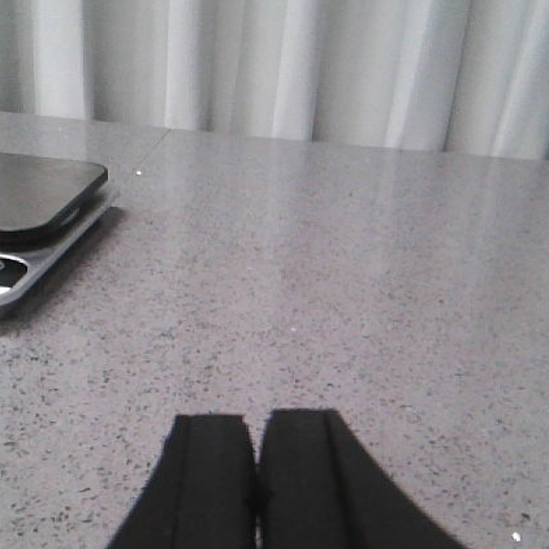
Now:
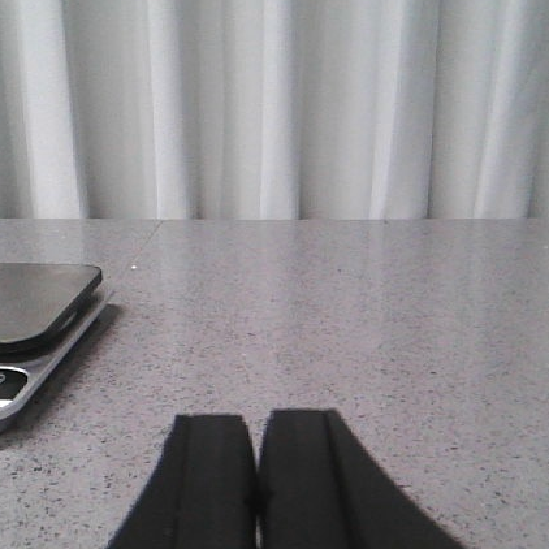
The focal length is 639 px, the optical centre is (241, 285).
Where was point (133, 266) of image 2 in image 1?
[138, 171]
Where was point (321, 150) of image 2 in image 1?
[342, 69]
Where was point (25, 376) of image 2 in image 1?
[24, 266]
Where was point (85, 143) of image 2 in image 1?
[94, 39]
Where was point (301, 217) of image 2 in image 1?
[314, 139]
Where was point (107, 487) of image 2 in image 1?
[105, 381]
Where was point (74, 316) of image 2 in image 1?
[77, 213]
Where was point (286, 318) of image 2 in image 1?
[294, 236]
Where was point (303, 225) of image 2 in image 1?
[316, 147]
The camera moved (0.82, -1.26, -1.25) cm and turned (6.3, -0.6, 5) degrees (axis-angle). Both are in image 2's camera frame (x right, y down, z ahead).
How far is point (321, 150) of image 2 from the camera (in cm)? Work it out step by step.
Same point in image 1: (342, 69)
Lens distortion: small
Corrected for the turn = (342, 69) rotated by (-6.3, 0.6, -5) degrees = (330, 137)
Parallax in y = 137 - 150 = -13 px
Pixels from centre = 137 - 285 = -148 px
Depth = (focal length * move down - pixels from centre * move ahead) / parallax = (639 * (-1.26) - (-148) * (-1.25)) / (-13) = (-805.14 - 185) / (-13) = -990.14 / (-13) = 76.2 cm
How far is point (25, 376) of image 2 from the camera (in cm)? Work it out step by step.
Same point in image 1: (24, 266)
Lens distortion: small
Corrected for the turn = (24, 266) rotated by (-6.3, 0.6, -5) degrees = (33, 355)
Parallax in y = 355 - 376 = -21 px
Pixels from centre = 355 - 285 = 70 px
Depth = (focal length * move down - pixels from centre * move ahead) / parallax = (639 * (-1.26) - 70 * (-1.25)) / (-21) = (-805.14 - (-87.5)) / (-21) = -717.64 / (-21) = 34.2 cm
